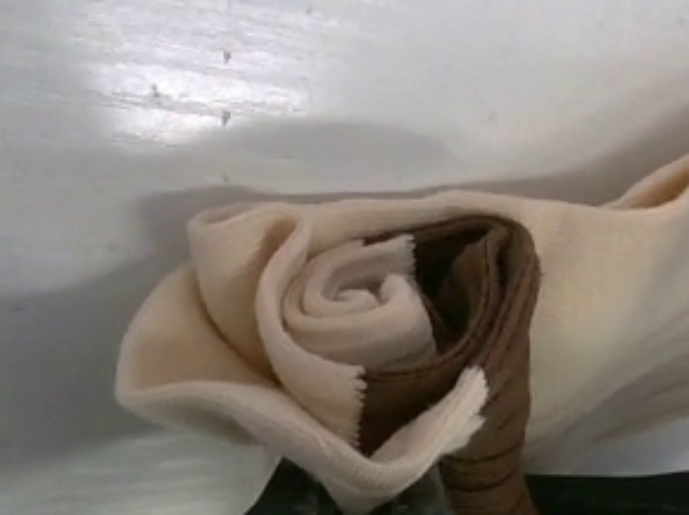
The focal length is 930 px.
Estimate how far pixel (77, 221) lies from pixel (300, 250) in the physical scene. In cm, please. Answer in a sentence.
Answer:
Pixel (300, 250) and pixel (77, 221) sit about 3.0 cm from each other.
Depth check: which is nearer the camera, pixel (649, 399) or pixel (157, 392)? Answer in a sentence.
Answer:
Of pixel (649, 399) and pixel (157, 392), the camera is closer to pixel (157, 392).
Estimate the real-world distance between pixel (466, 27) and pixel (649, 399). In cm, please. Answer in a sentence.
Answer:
The distance separating pixel (466, 27) and pixel (649, 399) is roughly 9.0 cm.
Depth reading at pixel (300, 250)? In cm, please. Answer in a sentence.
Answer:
The depth of pixel (300, 250) is 13.3 cm.
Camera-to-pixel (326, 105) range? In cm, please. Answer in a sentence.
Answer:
The camera depth at pixel (326, 105) is 13.8 cm.
